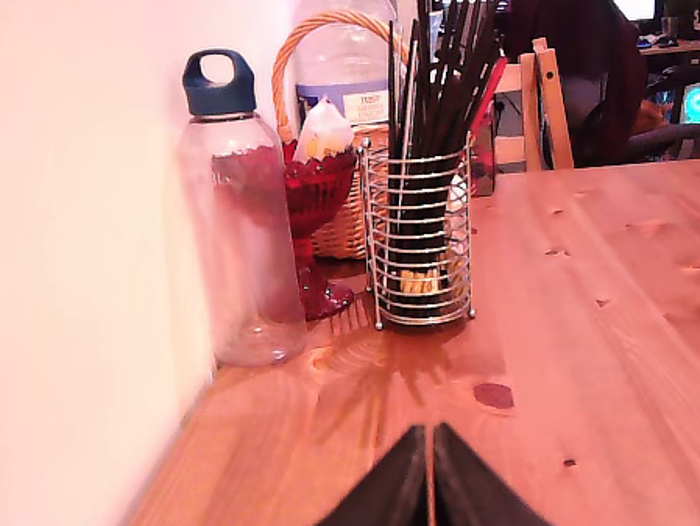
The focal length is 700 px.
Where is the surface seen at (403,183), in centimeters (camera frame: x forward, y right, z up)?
(59.0, 4.5, 6.7)

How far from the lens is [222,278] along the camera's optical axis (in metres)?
0.575

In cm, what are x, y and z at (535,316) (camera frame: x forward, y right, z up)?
(64.0, 17.2, -4.9)

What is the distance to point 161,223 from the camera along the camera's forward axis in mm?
532

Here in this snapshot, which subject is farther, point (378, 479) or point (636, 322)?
point (636, 322)

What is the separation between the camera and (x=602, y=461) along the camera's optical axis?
0.418m

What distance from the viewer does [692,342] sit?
545 mm

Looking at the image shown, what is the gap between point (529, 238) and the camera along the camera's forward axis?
0.869 metres

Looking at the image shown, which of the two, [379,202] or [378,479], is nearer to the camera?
[378,479]

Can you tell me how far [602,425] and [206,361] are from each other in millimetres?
325

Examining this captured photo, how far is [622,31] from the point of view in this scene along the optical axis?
5.689 feet

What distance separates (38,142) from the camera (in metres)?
0.391

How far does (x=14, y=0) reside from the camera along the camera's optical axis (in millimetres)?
378

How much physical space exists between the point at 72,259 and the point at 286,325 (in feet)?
0.734

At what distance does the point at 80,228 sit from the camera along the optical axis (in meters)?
0.426

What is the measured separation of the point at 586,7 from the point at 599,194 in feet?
3.251

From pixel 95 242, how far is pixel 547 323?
38.0 centimetres

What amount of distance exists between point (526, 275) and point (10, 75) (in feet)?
1.727

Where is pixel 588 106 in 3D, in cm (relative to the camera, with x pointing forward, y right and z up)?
(174.3, 59.7, 39.1)

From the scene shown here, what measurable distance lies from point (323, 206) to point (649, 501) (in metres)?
0.401

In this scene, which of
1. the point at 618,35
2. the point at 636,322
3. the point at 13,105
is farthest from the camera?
the point at 618,35

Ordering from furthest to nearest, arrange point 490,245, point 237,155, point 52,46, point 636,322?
point 490,245
point 636,322
point 237,155
point 52,46

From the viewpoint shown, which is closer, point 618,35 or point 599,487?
point 599,487
